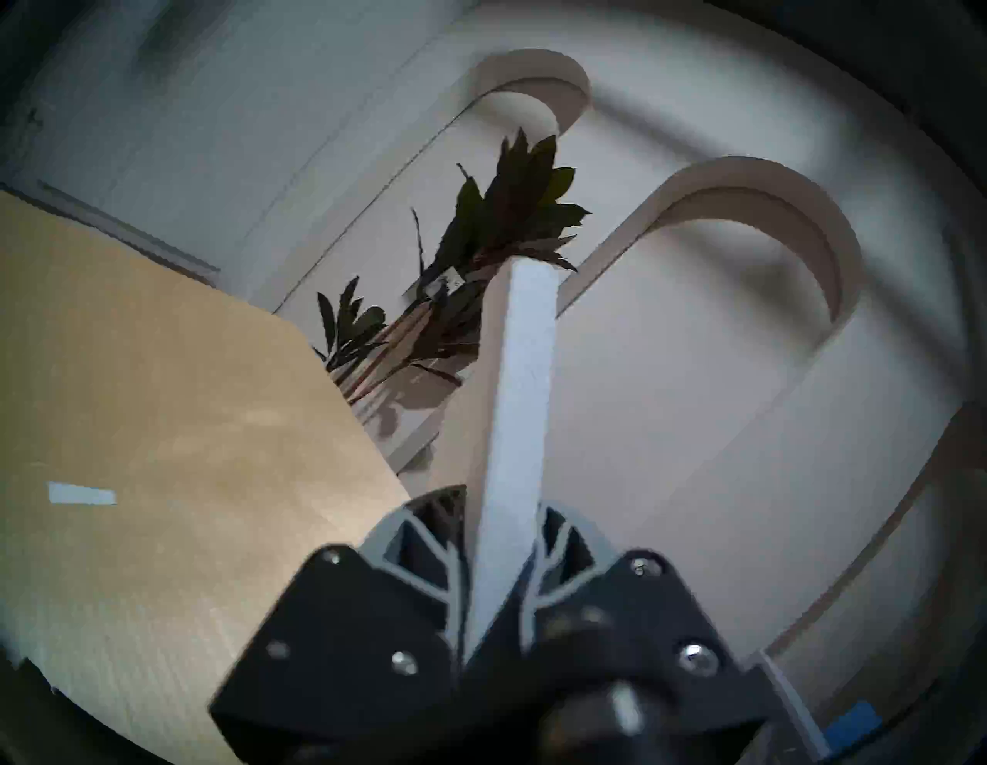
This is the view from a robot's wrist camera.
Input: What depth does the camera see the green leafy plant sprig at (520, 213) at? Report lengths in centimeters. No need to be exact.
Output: 116 cm
